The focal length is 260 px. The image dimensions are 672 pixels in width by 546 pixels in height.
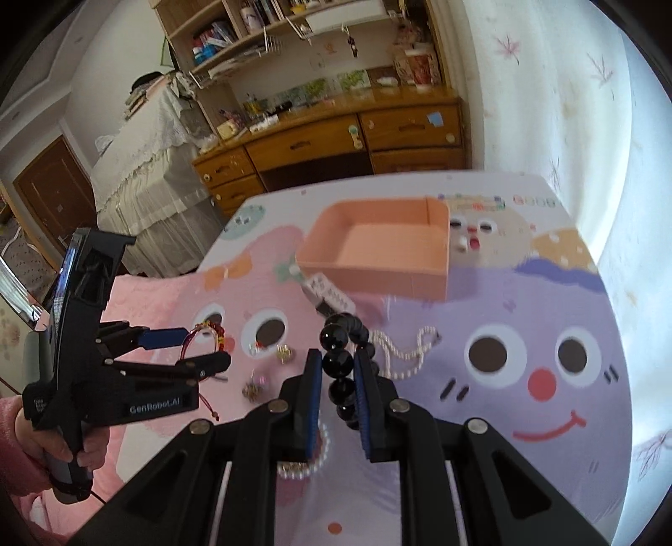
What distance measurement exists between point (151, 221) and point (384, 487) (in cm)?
171.3

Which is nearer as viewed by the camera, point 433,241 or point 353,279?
point 353,279

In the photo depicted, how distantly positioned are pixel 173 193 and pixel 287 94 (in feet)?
2.694

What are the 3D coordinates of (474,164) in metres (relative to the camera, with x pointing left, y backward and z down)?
(-0.407, -0.618, -0.371)

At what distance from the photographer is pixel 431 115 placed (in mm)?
648

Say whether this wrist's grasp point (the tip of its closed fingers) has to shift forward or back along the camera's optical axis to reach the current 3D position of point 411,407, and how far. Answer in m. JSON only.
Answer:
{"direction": "back", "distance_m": 0.051}

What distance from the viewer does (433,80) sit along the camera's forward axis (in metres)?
0.697

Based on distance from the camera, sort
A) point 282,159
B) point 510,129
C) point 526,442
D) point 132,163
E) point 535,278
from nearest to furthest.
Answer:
point 526,442 → point 535,278 → point 510,129 → point 282,159 → point 132,163

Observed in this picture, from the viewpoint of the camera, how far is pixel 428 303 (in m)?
0.266

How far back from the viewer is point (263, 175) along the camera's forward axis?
102.7cm

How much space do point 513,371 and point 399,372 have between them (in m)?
0.112

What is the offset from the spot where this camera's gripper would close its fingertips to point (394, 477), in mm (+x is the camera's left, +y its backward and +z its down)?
(-47, -41, 122)

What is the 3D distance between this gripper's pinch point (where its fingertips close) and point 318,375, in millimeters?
33

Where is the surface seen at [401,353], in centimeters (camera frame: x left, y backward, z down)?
(-6.3, -24.1, 6.3)

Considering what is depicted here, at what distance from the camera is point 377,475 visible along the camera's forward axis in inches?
6.89

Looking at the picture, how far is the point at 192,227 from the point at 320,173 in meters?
0.750

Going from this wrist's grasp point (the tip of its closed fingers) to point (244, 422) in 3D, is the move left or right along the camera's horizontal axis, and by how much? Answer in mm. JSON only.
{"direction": "left", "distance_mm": 30}

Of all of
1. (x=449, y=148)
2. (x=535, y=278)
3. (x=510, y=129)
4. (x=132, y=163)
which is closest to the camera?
(x=535, y=278)

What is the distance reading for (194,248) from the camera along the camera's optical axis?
1406mm

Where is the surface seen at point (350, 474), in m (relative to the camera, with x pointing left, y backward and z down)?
(-0.011, -0.182, 0.161)

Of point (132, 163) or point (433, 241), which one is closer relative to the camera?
point (433, 241)

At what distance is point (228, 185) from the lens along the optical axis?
108.4cm

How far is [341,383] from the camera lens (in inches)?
4.76

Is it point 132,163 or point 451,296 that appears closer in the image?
point 451,296

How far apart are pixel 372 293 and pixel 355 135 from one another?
729 millimetres

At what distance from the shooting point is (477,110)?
1.390 feet

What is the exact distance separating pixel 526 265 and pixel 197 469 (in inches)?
13.61
